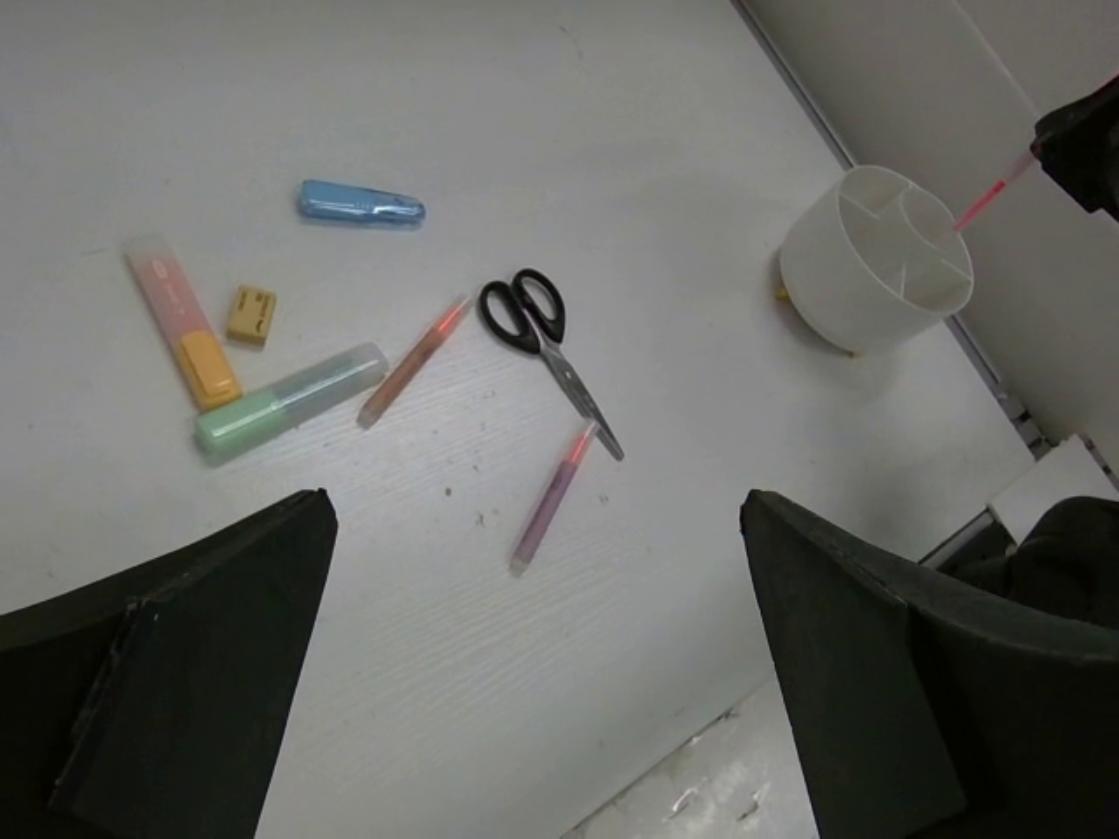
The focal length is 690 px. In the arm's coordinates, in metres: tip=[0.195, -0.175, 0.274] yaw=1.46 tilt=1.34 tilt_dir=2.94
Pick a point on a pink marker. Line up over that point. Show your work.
Pink marker: pixel (546, 511)
Going straight down, the gripper lands at: (373, 652)
Gap right in the picture ≈ 0.099 m
Gap up in the picture ≈ 0.093 m
Picture right, in the arm's axes = (cos(yaw), sin(yaw)) = (cos(1.46), sin(1.46)) = (0.111, 0.994)
Picture up, in the arm's axes = (-sin(yaw), cos(yaw)) = (-0.994, 0.111)
Move = gap right × picture right + gap up × picture up = 0.099 × (0.111, 0.994) + 0.093 × (-0.994, 0.111) = (-0.081, 0.109) m
Target = tip + move = (0.195, -0.175) + (-0.081, 0.109) = (0.114, -0.066) m
Length of the move = √((-0.081)² + 0.109²) = 0.136 m
Lined up before moving (within 0.02 m)? 0.136 ≥ 0.02, so no
